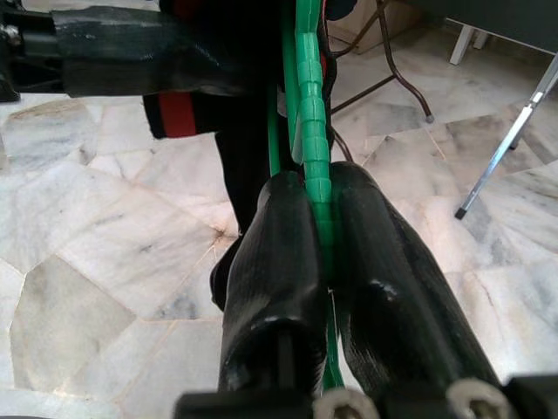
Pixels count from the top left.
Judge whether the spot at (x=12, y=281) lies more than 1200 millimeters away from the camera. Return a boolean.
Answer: false
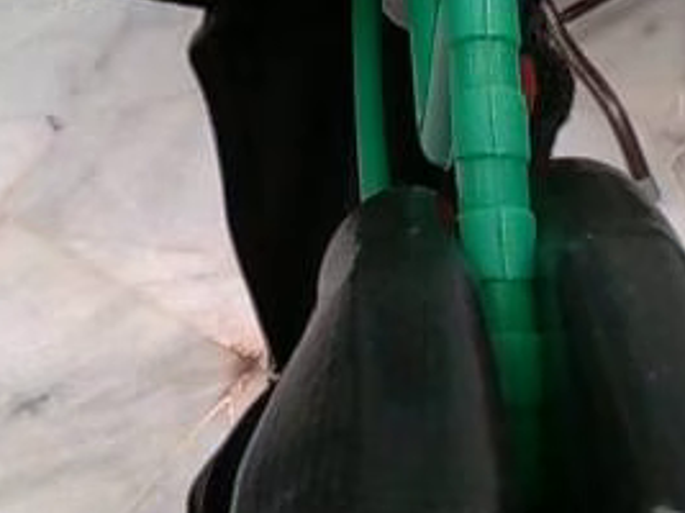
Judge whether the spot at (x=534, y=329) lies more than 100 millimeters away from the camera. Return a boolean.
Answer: false
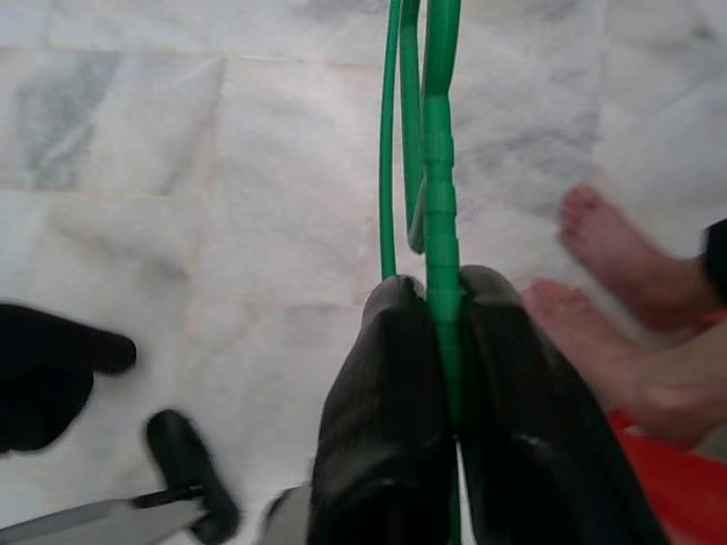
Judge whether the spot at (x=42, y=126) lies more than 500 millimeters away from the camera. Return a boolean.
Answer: true
